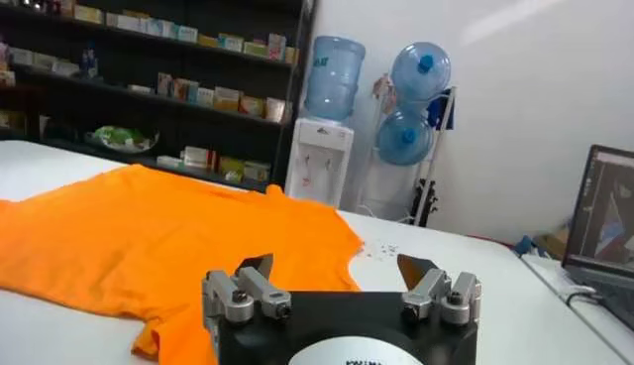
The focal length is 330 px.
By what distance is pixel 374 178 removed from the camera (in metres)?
2.073

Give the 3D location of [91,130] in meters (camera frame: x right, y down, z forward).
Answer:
(-1.422, -0.331, 1.995)

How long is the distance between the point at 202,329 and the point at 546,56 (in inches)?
85.07

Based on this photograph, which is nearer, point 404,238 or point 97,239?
point 97,239

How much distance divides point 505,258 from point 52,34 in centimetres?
260.2

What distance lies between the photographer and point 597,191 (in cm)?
61.7

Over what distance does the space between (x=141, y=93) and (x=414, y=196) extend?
1701 millimetres

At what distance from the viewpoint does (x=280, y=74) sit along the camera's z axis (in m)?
1.893

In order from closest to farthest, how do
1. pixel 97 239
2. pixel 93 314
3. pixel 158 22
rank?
pixel 93 314 < pixel 97 239 < pixel 158 22

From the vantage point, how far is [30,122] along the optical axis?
5.818ft

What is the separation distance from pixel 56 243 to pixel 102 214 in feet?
0.310

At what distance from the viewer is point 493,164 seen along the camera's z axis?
77.87 inches

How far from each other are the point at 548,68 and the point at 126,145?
240.6cm

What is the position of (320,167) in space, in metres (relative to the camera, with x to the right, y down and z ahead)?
(-0.002, -0.088, 1.699)

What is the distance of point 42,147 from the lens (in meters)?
0.738

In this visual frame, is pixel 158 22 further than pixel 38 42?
No

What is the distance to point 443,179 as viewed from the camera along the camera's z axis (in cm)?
203.2

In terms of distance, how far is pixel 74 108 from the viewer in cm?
204.9

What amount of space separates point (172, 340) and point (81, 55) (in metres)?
2.186

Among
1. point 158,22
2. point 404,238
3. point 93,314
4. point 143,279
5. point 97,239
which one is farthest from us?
point 158,22

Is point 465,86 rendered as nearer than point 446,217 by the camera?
Yes

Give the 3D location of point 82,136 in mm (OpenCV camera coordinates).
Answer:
(-1421, -283, 1918)

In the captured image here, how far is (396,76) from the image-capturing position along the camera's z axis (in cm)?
154.1
